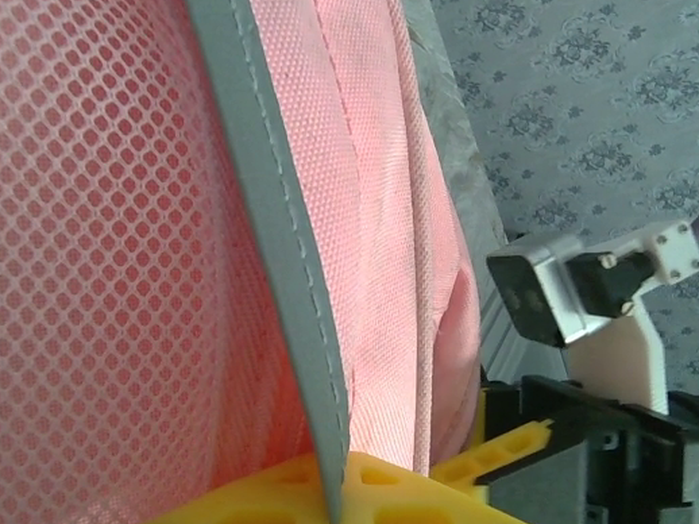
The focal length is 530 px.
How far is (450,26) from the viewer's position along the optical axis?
574mm

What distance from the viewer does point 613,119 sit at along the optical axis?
54.7cm

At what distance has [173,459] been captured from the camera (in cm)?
8.6

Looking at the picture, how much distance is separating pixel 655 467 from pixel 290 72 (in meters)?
0.165

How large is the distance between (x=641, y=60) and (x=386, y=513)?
0.558 meters

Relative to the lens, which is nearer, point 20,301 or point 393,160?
point 20,301

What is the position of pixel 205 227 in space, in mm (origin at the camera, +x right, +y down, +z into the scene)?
(-24, -6, 89)

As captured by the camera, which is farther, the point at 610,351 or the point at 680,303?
the point at 680,303

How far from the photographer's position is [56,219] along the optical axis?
8.0 cm

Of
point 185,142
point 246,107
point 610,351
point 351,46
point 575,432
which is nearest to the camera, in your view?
point 246,107

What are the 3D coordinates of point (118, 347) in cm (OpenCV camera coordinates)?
(-3.8, 1.4, 8.4)

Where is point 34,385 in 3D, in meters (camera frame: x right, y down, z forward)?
(-0.049, 0.019, 0.079)

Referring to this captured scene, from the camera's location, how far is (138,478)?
8.3 centimetres

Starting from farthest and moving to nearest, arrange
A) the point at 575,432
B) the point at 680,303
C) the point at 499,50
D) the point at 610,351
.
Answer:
the point at 680,303, the point at 499,50, the point at 610,351, the point at 575,432

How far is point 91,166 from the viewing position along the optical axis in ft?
0.268

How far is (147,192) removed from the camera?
8.6cm

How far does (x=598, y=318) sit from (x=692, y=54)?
415mm

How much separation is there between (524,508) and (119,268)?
0.143m

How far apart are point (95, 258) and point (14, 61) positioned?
0.031 metres

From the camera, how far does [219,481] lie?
0.087 m

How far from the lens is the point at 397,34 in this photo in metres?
0.144

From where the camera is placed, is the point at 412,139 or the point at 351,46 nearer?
the point at 351,46

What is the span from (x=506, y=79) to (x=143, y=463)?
0.578 m
